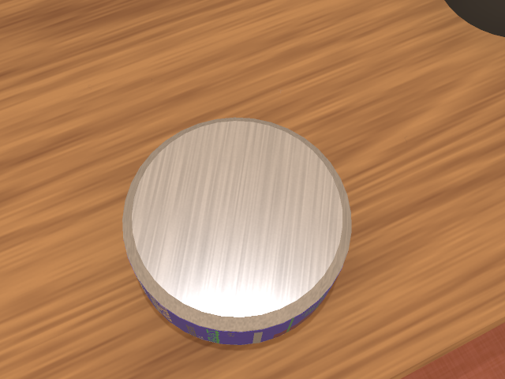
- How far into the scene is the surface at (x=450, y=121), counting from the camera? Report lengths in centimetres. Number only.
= 27.7
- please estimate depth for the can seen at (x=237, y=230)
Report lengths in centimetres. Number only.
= 21.5
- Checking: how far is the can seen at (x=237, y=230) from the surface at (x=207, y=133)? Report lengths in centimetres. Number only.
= 4.2
